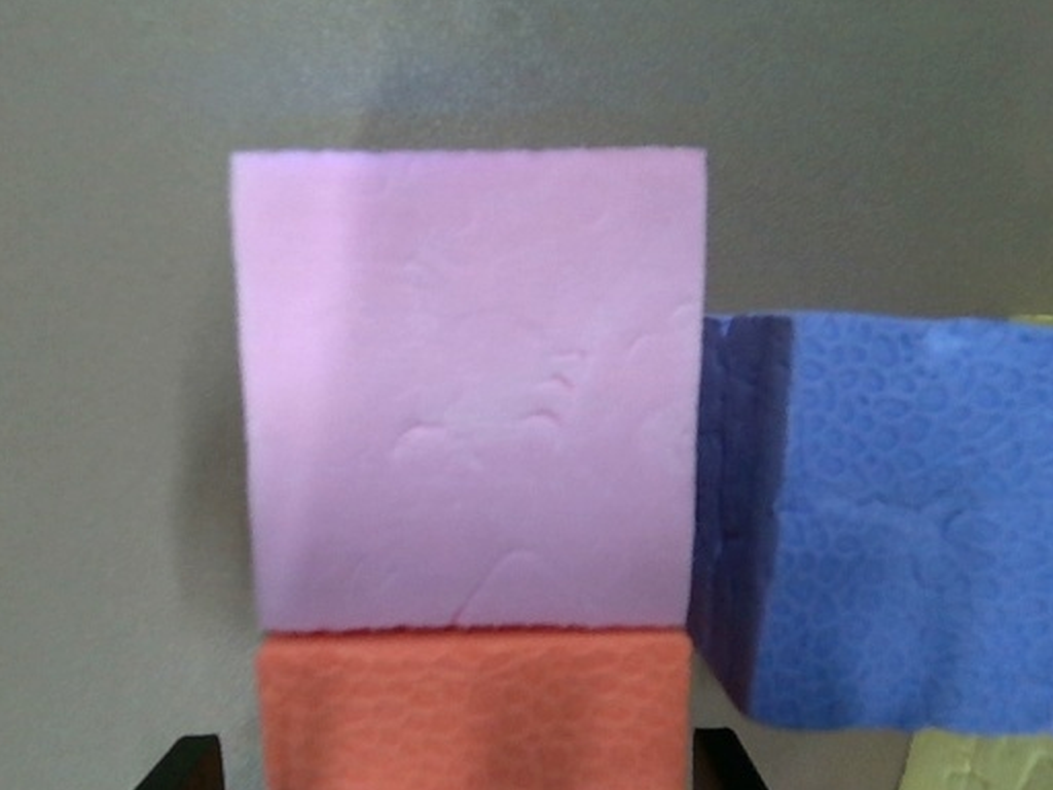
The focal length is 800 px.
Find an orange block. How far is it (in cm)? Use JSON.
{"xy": [480, 778], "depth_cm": 10.8}
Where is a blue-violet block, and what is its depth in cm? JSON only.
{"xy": [932, 521], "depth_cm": 10.4}
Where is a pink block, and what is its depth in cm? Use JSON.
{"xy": [469, 387], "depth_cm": 9.9}
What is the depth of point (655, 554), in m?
0.104
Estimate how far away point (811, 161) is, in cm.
15.7
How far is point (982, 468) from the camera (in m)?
0.103
